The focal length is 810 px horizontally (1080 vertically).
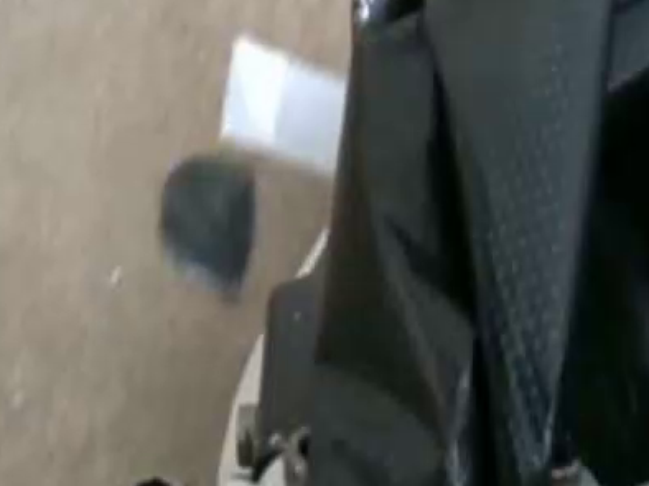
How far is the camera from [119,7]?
1.502 ft

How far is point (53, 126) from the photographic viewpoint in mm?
424

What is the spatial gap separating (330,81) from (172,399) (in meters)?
0.176

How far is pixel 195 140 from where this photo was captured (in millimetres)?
449

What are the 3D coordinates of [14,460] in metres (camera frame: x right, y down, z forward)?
(-0.149, 0.078, 0.381)

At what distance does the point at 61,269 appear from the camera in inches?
16.03

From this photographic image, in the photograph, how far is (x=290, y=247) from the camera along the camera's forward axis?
0.450 m

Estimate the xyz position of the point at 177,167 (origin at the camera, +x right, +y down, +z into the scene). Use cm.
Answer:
(-8.1, -3.1, 44.1)

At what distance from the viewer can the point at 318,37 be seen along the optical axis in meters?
0.499

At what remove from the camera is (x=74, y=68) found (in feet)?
1.435

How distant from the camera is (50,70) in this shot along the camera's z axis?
43.2 cm

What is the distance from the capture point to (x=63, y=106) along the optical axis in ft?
1.408

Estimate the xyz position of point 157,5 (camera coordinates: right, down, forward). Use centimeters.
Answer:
(-9.7, -10.2, 46.6)
